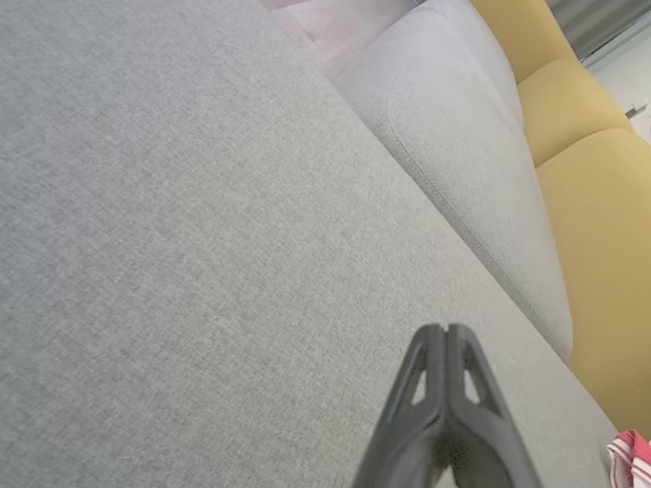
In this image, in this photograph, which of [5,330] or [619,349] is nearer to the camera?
[5,330]

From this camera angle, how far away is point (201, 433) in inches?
7.96

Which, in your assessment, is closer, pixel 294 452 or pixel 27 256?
pixel 27 256

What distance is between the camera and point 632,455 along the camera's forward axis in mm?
445

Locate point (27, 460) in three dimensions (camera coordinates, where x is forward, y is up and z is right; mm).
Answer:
(168, -66, -89)

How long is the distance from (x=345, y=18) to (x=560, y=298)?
1.371 metres

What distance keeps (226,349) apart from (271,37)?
30.4 cm

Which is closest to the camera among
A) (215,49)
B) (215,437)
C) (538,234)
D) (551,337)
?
(215,437)

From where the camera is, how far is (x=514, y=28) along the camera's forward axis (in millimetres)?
2402

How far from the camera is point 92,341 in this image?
0.638 ft

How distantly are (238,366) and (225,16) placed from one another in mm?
279

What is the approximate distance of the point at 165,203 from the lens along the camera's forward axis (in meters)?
0.245

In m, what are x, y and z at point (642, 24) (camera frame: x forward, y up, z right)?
(2.782, 1.396, 1.955)

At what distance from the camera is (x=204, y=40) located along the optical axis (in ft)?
1.152

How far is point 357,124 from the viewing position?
46.7 centimetres

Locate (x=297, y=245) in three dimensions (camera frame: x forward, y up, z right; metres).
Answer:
(0.291, -0.001, -0.015)

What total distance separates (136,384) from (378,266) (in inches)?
7.03

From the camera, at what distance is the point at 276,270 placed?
26.9 cm

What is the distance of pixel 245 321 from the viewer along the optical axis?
23.9cm

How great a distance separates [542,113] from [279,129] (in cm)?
184.6

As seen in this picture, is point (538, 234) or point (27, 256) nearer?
point (27, 256)

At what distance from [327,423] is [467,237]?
0.508 m

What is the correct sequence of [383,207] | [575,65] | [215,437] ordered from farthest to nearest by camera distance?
[575,65] → [383,207] → [215,437]
